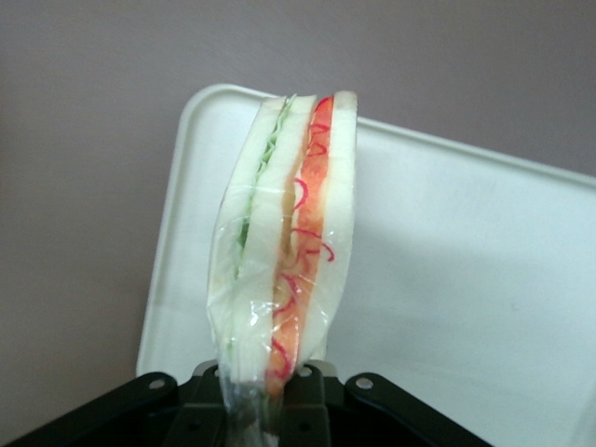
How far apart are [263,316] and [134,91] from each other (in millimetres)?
239

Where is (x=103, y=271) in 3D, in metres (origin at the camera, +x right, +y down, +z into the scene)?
(-0.165, 0.036, 0.301)

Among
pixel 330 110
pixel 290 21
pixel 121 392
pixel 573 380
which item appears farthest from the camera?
pixel 573 380

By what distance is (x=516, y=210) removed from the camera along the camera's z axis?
0.267 meters

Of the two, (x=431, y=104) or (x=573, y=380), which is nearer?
(x=431, y=104)

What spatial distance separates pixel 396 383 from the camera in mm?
296

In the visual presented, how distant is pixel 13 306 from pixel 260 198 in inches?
12.20

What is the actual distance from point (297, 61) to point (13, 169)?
0.797 ft

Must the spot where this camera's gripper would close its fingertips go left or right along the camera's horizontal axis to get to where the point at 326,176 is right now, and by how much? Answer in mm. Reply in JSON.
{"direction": "right", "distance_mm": 21}

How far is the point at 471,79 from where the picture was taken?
256 mm

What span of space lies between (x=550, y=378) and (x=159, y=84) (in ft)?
1.255

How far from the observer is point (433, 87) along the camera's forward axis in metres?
0.258

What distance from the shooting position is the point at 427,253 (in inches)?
10.89

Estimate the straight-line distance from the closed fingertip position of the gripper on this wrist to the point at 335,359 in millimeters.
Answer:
150

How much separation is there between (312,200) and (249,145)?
0.126 ft

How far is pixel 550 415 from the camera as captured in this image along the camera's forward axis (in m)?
0.292

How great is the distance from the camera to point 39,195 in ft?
0.960

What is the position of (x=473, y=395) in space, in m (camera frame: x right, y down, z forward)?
(0.142, 0.137, 0.294)

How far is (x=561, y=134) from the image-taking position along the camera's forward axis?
0.258 meters

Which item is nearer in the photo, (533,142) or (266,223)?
(266,223)

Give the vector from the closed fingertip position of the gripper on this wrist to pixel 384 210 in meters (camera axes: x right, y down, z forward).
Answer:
(0.075, -0.066, 0.110)

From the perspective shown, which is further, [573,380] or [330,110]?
[573,380]

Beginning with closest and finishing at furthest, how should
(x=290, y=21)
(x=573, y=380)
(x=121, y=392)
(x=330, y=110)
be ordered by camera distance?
(x=121, y=392) → (x=330, y=110) → (x=290, y=21) → (x=573, y=380)

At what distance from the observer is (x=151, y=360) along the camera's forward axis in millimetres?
307

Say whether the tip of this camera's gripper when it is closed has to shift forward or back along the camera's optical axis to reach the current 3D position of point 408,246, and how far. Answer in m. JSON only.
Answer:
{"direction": "forward", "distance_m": 0.113}

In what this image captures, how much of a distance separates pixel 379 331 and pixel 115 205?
0.771 ft

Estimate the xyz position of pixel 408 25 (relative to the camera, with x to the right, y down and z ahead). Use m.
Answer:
(0.076, -0.143, 0.253)
